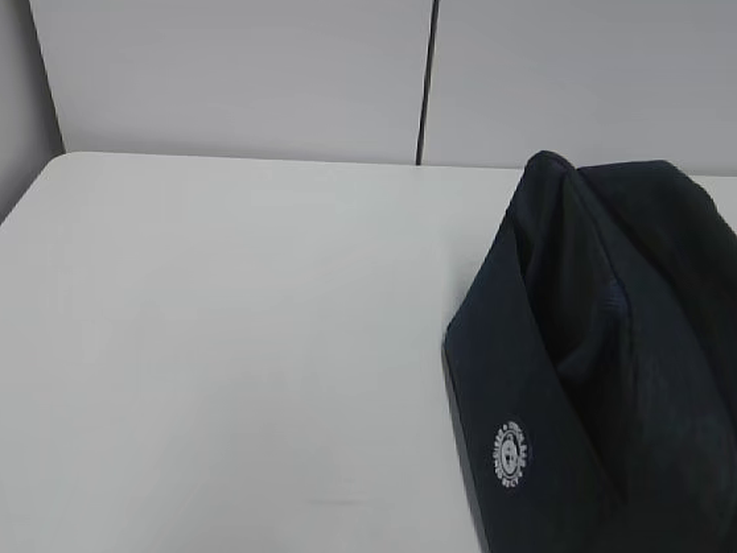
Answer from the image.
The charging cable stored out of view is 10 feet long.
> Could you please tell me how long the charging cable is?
The charging cable is 10 feet long.
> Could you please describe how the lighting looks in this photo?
Bright and fairly even
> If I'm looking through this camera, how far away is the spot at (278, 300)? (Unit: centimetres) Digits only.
57.2
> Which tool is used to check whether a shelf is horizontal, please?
A spirit level
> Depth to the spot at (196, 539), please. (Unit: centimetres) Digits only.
41.2
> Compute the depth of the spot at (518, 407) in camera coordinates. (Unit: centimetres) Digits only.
40.7
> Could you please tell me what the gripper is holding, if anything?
Nothing visible; no gripper in view
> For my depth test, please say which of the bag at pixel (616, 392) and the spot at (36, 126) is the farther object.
spot at (36, 126)
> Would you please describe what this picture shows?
A dark navy fabric item with a round white logo sits on the right side of a plain white surface, with pale panels behind it.
